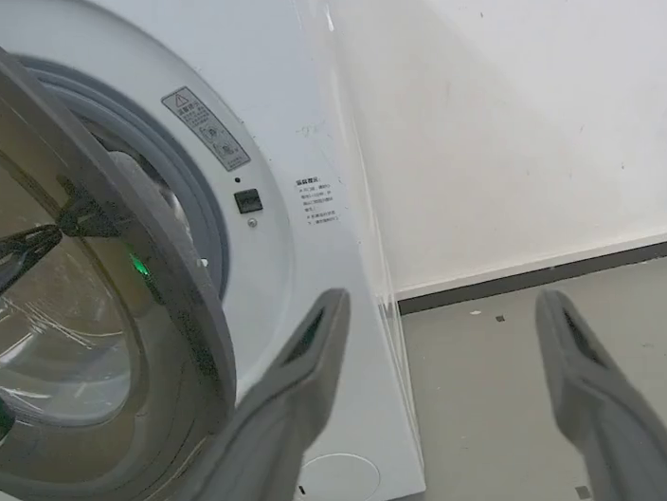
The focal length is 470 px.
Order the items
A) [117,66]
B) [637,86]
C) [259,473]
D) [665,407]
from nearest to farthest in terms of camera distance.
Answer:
[259,473] < [117,66] < [665,407] < [637,86]

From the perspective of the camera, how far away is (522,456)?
0.662m

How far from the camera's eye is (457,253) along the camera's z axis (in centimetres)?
102.7

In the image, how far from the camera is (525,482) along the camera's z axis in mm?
622

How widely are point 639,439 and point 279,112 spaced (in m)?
0.415

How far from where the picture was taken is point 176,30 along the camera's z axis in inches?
16.64

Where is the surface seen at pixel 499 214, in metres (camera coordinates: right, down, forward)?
(0.361, -0.079, 0.984)

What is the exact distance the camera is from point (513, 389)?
0.790 meters

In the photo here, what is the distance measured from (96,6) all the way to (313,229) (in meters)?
0.249

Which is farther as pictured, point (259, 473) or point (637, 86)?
point (637, 86)

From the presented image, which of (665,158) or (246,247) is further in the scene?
(665,158)

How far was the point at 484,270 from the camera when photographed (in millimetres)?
1038

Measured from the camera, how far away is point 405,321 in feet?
3.563

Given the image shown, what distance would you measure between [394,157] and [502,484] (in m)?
0.635

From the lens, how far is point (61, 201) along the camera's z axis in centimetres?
30.7

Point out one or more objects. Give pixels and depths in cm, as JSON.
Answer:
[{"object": "white washing machine", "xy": [285, 130], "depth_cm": 44.4}]

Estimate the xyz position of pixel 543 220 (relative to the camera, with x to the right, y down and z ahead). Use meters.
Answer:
(0.464, -0.069, 0.982)

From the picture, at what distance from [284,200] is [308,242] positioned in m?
0.047
